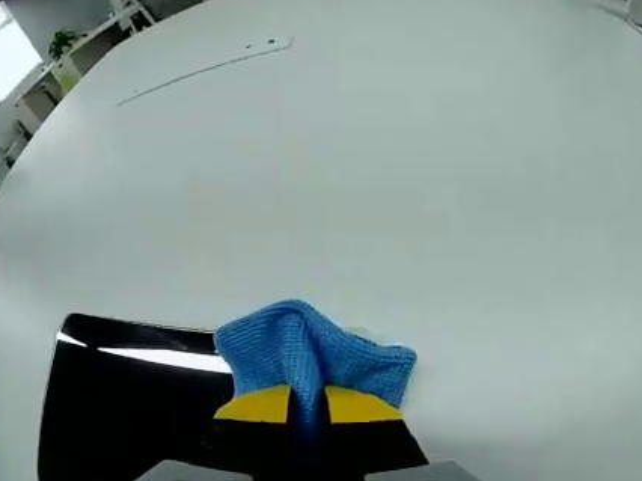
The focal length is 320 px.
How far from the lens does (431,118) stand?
21.8 centimetres

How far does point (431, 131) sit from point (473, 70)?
0.377ft

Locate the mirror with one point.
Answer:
(130, 407)

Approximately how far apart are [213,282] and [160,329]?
0.043m

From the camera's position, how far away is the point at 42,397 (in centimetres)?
15.5

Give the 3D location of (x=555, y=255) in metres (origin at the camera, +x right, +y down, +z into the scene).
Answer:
(0.134, 0.008, 0.144)

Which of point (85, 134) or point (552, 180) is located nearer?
point (552, 180)

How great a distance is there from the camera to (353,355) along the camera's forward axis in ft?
0.369

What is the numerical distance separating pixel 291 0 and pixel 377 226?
1.813 feet

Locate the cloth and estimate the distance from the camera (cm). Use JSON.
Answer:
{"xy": [309, 350], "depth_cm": 11.2}

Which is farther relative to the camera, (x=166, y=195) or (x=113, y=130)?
(x=113, y=130)

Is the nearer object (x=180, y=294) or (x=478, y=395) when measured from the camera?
(x=478, y=395)

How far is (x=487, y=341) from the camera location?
0.431ft

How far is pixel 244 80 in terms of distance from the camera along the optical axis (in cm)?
31.3

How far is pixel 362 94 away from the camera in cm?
25.0

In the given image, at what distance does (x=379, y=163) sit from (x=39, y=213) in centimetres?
41.9

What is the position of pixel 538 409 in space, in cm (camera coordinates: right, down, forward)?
(10.5, 7.8, 10.7)

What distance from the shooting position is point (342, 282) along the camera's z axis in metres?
0.164

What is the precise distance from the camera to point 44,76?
2.425 metres
